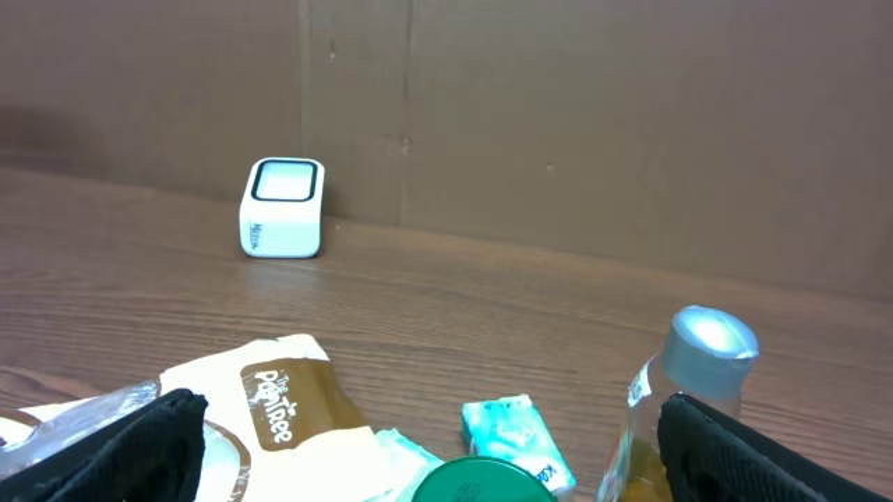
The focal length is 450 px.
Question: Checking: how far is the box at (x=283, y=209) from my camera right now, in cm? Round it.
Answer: 51 centimeters

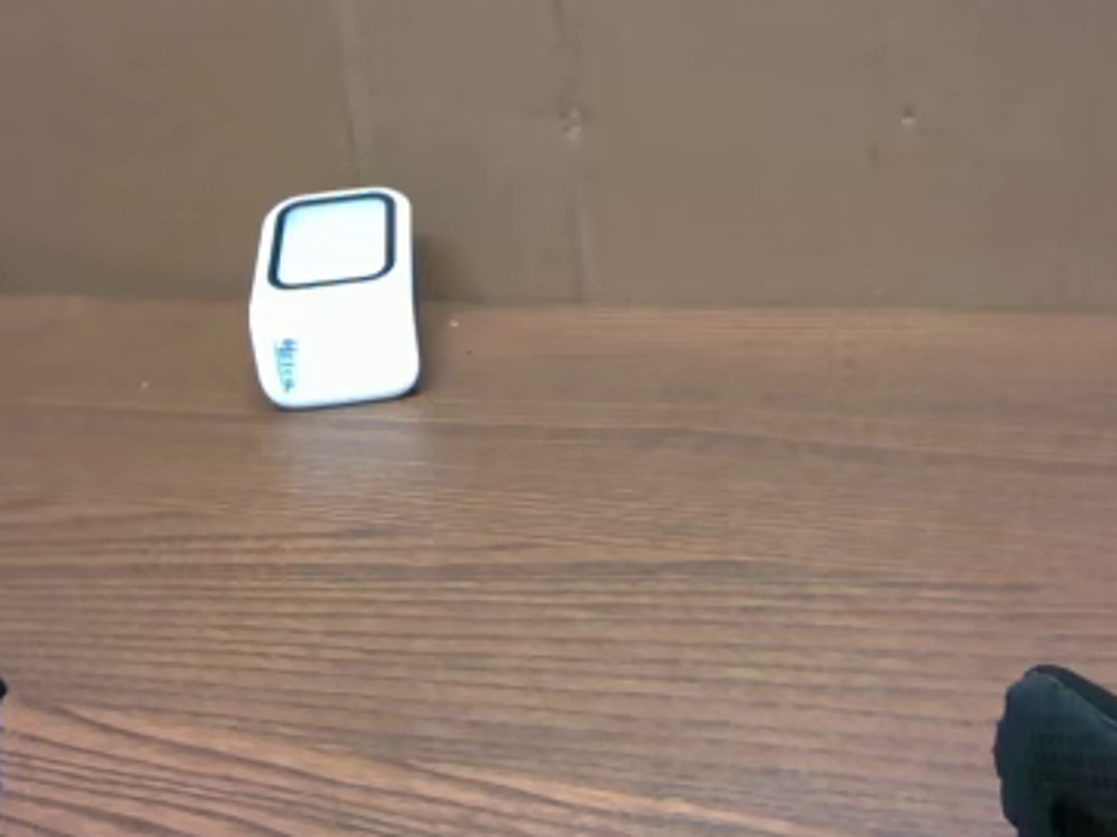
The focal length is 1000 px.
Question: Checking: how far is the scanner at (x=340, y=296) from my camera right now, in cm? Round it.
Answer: 54 centimeters

